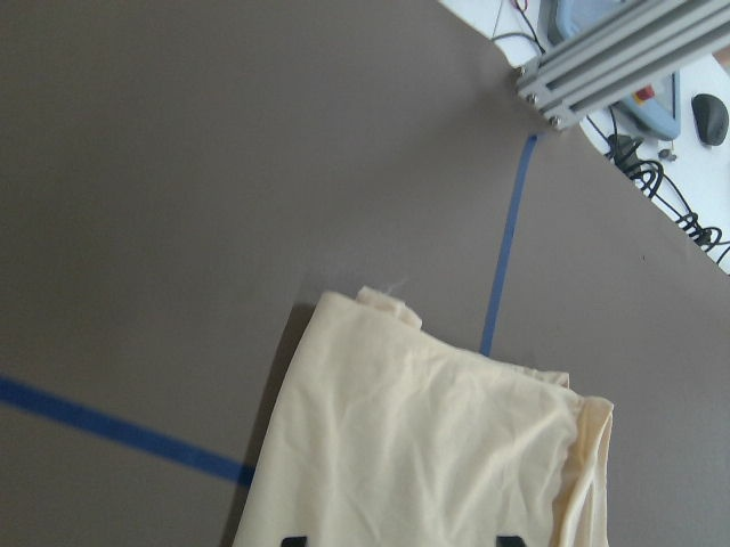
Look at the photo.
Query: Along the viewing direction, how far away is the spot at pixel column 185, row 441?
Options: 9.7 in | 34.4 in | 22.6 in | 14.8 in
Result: 9.7 in
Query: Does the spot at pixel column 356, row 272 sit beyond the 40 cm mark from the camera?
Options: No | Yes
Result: No
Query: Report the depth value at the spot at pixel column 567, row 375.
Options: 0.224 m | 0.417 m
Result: 0.417 m
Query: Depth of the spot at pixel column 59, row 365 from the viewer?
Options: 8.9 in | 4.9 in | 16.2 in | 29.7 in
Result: 8.9 in
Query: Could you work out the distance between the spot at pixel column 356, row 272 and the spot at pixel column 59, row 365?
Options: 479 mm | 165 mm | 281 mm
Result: 165 mm
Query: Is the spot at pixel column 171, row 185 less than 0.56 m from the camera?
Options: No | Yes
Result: Yes
